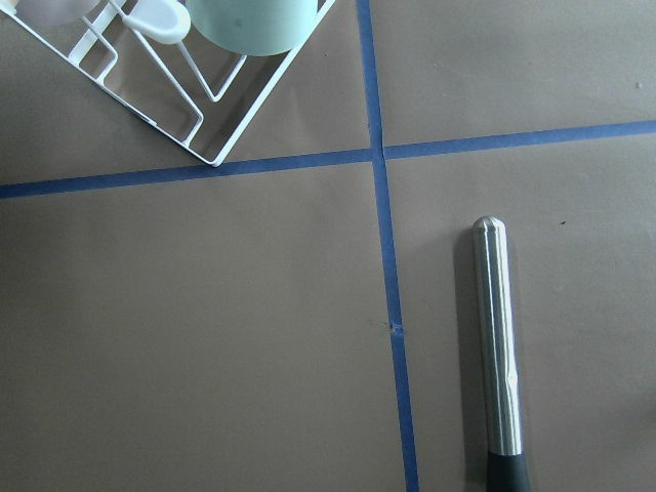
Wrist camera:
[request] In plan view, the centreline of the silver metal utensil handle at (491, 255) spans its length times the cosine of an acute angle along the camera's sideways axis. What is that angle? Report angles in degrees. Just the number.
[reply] 86
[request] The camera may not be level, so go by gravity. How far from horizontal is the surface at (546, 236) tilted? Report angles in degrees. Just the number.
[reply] 0
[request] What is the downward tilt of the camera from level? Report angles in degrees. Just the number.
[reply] 89
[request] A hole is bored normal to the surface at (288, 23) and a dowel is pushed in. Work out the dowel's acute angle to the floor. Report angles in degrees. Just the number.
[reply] 26
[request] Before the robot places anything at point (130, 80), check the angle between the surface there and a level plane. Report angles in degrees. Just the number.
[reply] 2
